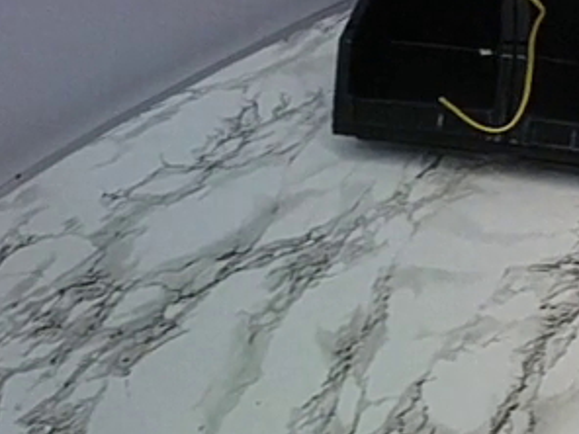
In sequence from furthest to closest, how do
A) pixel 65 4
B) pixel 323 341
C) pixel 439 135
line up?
pixel 65 4 → pixel 439 135 → pixel 323 341

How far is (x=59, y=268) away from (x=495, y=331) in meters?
0.292

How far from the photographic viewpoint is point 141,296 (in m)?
0.414

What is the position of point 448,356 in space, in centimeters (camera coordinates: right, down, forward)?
(8.9, 7.7, 35.5)

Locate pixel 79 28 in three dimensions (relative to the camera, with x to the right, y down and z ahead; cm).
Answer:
(-17.2, -15.8, 51.3)

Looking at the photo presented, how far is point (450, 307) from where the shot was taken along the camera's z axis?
378 mm

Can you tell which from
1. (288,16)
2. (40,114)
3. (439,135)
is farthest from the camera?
(288,16)

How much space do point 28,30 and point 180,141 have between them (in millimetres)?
154

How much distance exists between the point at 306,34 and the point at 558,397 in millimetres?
416

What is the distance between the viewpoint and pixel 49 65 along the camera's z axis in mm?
513

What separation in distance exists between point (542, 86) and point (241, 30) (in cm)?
28.4

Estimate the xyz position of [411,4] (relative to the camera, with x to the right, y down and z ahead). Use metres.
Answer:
(0.105, -0.187, 0.553)

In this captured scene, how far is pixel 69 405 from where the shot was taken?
36.2 cm

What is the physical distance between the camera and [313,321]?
1.258ft

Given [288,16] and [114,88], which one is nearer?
[114,88]

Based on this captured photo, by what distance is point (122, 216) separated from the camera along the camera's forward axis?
470 millimetres

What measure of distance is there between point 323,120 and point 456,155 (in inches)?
4.28

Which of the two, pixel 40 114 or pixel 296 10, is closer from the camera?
pixel 40 114

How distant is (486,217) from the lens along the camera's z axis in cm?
42.5

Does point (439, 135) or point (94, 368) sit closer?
point (94, 368)

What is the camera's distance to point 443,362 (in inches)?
13.88

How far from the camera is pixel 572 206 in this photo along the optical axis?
0.423 metres

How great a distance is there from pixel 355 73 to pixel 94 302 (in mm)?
239
